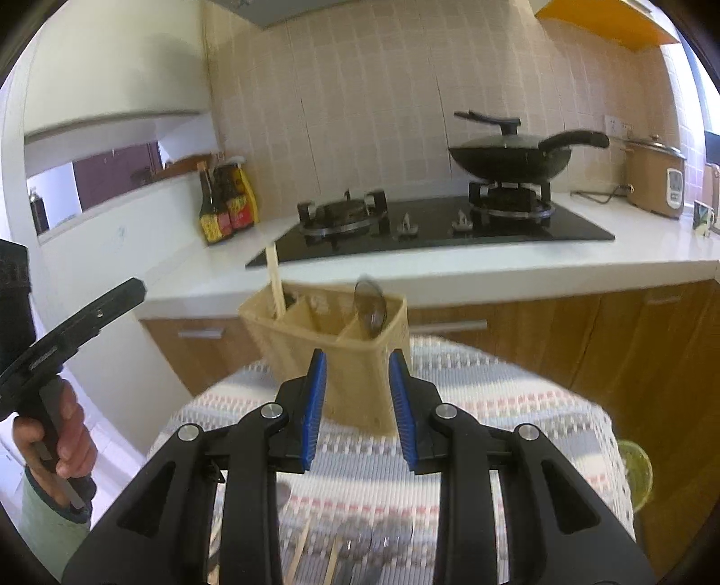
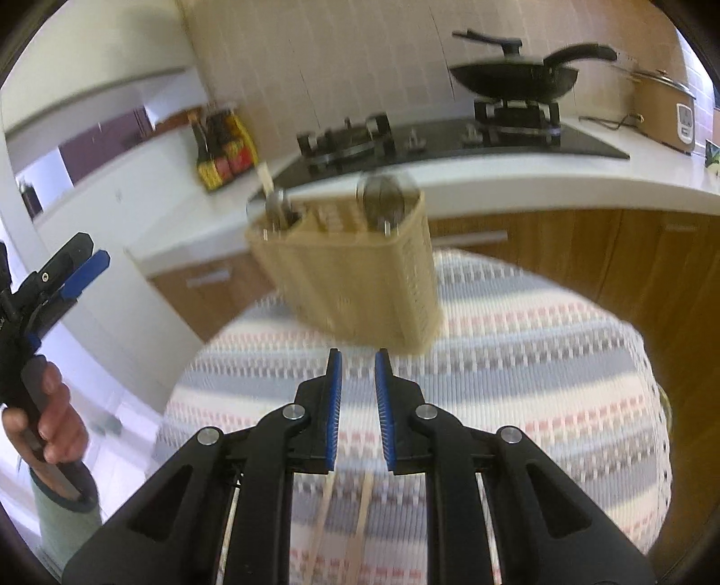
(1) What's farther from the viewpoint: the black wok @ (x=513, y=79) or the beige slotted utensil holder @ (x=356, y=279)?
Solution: The more distant is the black wok.
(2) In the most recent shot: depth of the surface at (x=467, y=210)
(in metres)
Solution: The depth is 0.33 meters.
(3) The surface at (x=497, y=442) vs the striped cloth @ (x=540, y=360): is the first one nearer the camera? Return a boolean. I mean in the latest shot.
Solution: True
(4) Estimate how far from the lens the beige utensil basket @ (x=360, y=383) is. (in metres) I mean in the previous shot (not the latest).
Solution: About 0.24 meters.
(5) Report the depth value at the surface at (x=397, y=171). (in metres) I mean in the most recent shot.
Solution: The surface at (x=397, y=171) sits about 0.37 meters away.
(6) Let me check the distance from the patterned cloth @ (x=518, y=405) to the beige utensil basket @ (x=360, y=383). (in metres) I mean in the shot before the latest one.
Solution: Best guess: 0.19 meters.
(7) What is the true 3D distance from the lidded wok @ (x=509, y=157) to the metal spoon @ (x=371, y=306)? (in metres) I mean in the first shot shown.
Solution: approx 0.43 meters
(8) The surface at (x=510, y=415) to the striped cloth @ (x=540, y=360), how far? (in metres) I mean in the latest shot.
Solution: ~0.06 meters
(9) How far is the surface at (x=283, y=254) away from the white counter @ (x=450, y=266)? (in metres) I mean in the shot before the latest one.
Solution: About 0.32 meters.
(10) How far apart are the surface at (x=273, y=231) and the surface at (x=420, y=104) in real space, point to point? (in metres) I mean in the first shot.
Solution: Estimated: 0.61 meters.
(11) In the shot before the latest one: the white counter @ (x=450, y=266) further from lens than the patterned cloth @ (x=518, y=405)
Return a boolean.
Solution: True
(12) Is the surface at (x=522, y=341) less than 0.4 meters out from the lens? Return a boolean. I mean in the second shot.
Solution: True
